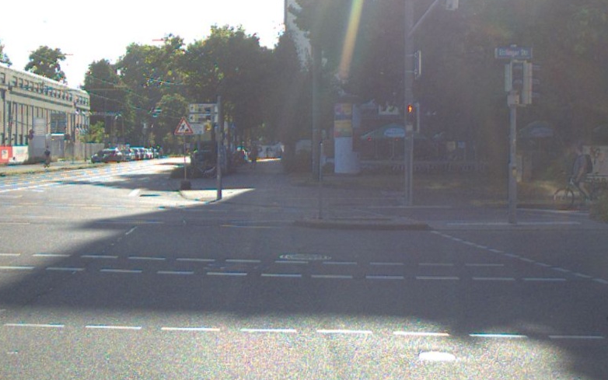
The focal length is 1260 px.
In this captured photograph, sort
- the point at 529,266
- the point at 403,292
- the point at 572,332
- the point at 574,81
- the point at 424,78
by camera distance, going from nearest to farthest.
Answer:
the point at 572,332 < the point at 403,292 < the point at 529,266 < the point at 574,81 < the point at 424,78

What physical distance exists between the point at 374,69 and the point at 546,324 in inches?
1349

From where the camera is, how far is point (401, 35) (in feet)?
149

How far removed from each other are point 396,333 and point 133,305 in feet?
9.78

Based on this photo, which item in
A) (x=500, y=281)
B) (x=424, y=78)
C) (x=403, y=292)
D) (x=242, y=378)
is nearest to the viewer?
(x=242, y=378)

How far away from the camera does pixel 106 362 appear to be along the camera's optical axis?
942cm

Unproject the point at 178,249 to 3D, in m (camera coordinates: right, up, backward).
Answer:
(-1.96, -0.88, -19.72)

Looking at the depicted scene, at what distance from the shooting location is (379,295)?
46.6ft

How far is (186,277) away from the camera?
1582 cm

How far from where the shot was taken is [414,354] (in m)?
10.1

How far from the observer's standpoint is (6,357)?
9.55 m

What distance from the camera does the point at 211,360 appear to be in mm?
9628

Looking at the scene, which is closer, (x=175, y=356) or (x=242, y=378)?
(x=242, y=378)

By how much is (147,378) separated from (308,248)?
11294 millimetres

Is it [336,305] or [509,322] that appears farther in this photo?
[336,305]

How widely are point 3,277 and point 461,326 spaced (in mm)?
6240

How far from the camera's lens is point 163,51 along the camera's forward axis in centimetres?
7855

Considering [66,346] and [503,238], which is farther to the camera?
[503,238]

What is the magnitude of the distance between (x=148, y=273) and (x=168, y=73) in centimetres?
6367

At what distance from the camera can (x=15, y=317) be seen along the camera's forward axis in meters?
11.8

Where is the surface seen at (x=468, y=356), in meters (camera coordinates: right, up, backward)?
(1.32, -1.27, -10.07)

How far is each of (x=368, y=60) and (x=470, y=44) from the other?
4027mm

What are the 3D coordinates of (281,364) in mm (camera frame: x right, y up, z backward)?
(-171, -1251, -9535)
